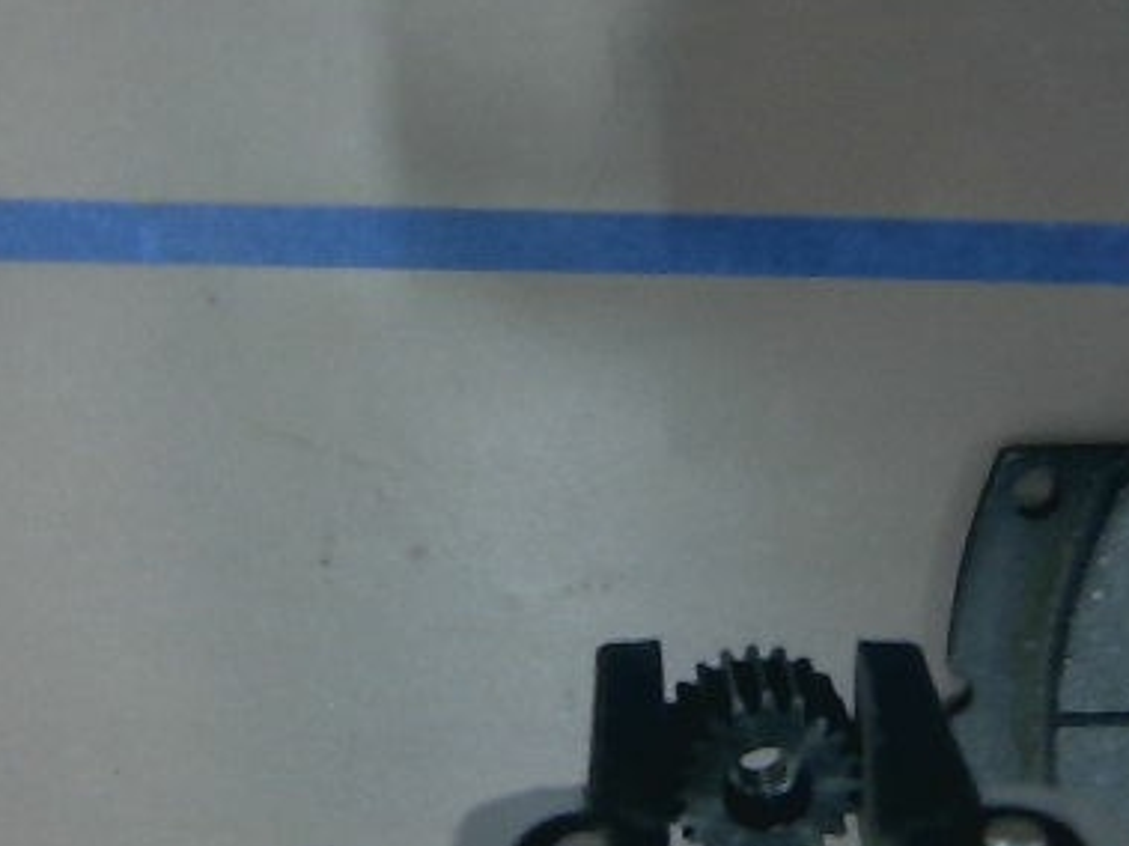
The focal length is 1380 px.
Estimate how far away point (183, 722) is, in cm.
23.6
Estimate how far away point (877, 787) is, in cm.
12.4
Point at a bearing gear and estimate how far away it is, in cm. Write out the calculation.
Position in the image: (773, 778)
Edge pixels: (687, 766), (853, 753)
Span in the image = sqrt((853 - 687)^2 + (766 - 753)^2) = 167 px
Real span: about 1.6 cm
Distance = focal length * real span / span in the image = 1380 * 1.6 / 167 = 13.2 cm
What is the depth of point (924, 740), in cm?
13.1
